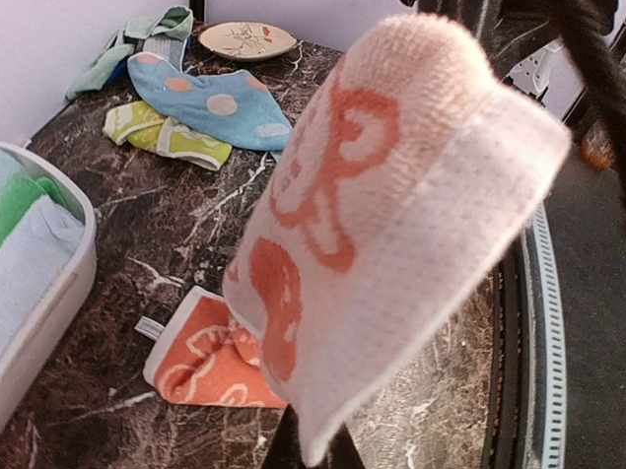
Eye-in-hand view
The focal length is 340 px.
Operator: Is point (104, 391) less than 4 in out from the lens? Reply YES or NO.
Robot: NO
Operator: Estimate the real-world distance between point (135, 363) and point (104, 391).
Robot: about 1.6 in
Operator: Say which is nearer to the lens: point (72, 339) or point (575, 209).
Robot: point (72, 339)
Operator: Distance from point (494, 350) to point (544, 332)?
Robot: about 3.7 in
Operator: For my depth test, please say which of point (494, 350) and point (135, 363) is the farther object.
Robot: point (494, 350)
Operator: What distance separates point (544, 332) from the camera?
Robot: about 13.8 in
Operator: I'd like the distance from the camera to point (75, 171).
Robot: about 14.6 in
Operator: Estimate the true distance between point (575, 209) and point (75, 171).
Robot: about 33.1 in
